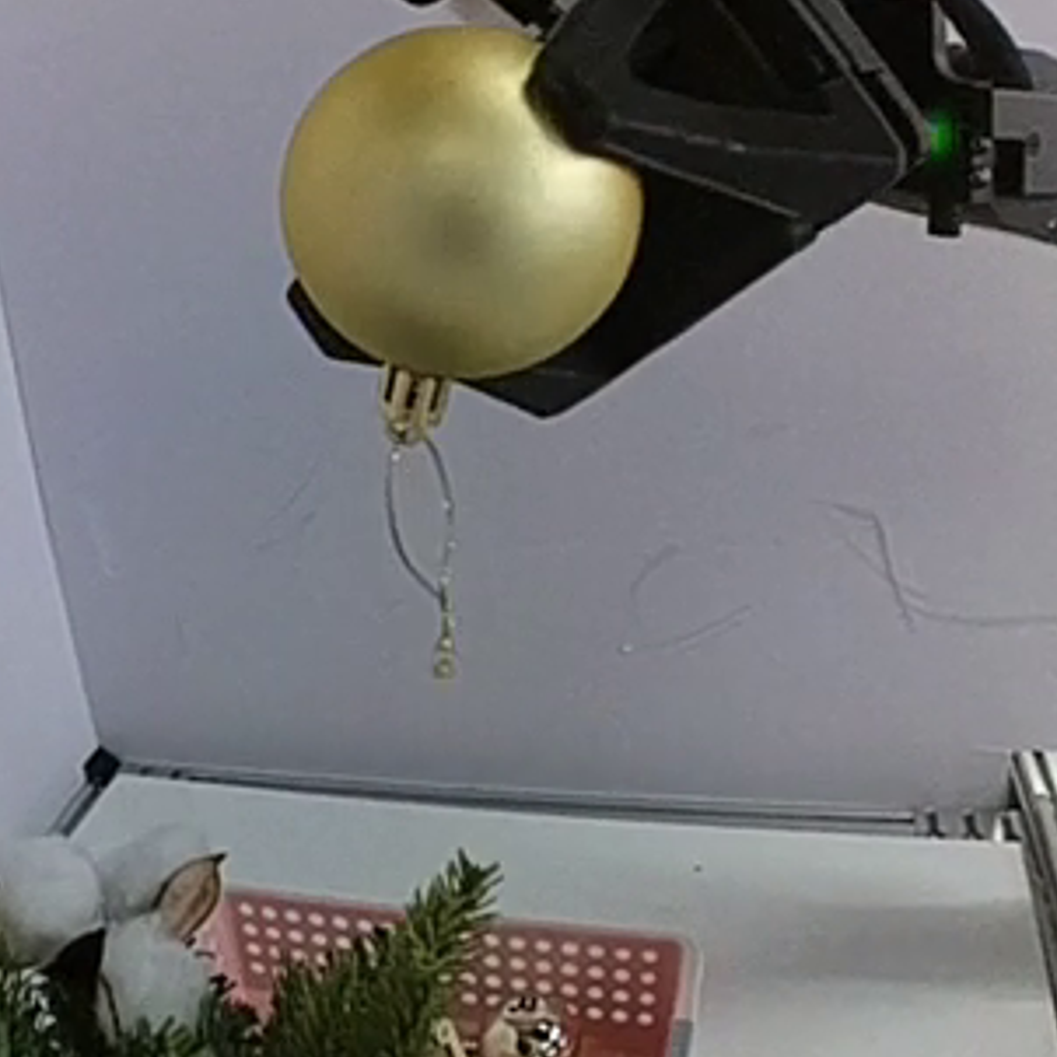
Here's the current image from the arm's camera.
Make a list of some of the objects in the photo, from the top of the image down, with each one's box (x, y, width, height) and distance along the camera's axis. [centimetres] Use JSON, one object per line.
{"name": "white cotton ball", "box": [94, 822, 120, 98], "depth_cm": 30.7}
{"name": "white cotton ball", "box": [98, 920, 116, 109], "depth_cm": 27.2}

